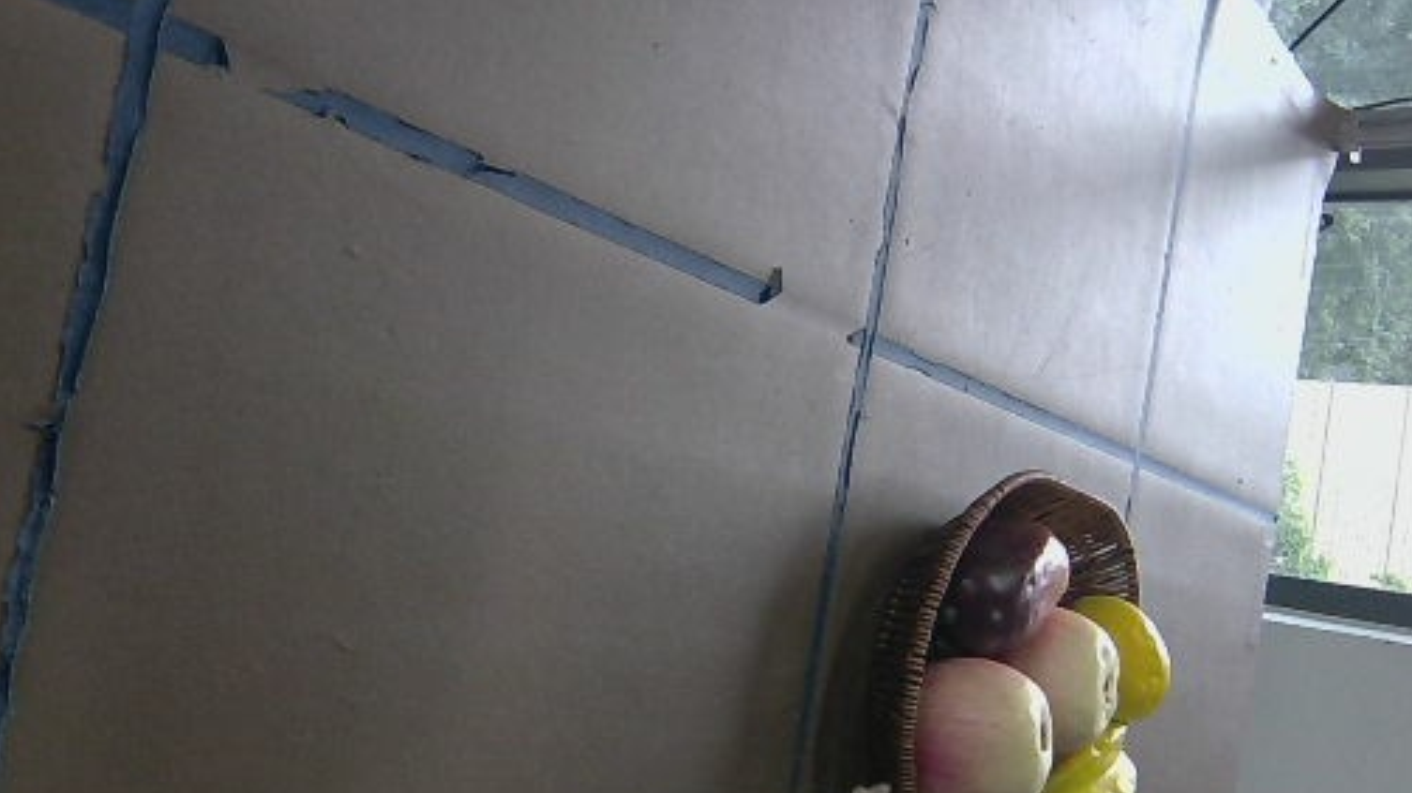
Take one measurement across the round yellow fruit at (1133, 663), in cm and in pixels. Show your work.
Real span ≈ 7.3 cm
Edges: (1108, 597), (1152, 713)
Apparent span = √((1152 - 1108)² + (713 - 597)²) = 124 px
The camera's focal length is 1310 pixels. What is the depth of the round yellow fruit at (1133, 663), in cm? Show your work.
Depth = focal length × real span / apparent span = 1310 × 7.3 / 124 = 77.1 cm
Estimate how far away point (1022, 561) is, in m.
0.672
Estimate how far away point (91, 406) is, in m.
0.346
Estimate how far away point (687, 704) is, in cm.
55.8
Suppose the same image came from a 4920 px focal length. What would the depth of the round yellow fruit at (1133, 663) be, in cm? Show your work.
Depth = focal length × real span / apparent span = 4920 × 7.3 / 124 = 289.6 cm
